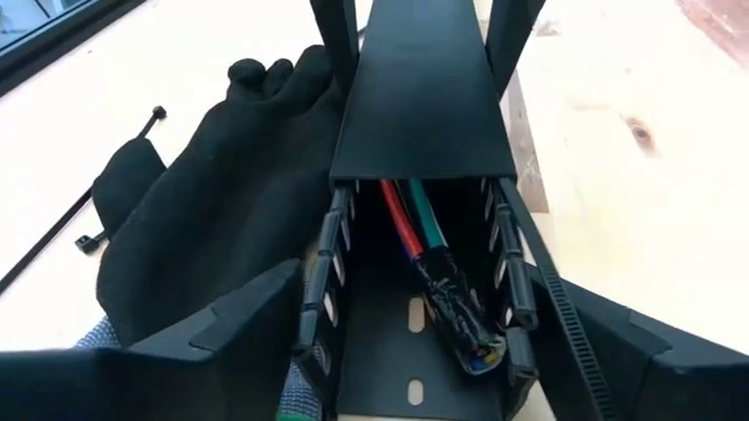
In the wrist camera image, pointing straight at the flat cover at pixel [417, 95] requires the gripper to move up.
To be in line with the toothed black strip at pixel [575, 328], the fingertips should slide 1.2 in right.
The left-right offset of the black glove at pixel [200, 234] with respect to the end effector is 3.0 in left.
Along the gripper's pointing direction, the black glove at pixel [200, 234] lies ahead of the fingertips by 1.3 in.
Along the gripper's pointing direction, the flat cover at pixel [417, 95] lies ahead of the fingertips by 1.7 in.
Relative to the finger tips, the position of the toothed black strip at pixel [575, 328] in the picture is lower.
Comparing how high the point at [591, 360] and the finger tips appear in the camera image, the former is lower.
